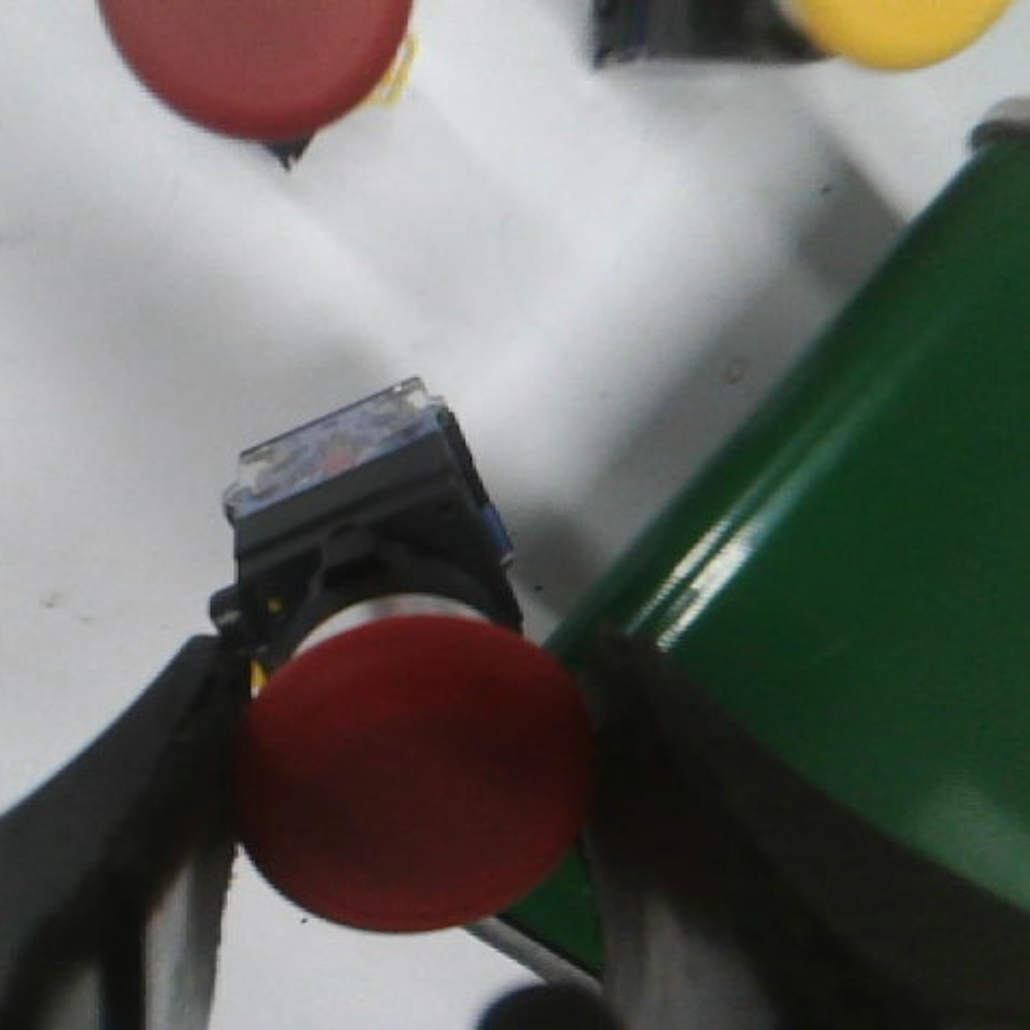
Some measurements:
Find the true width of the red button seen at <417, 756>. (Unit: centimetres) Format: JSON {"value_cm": 3.6}
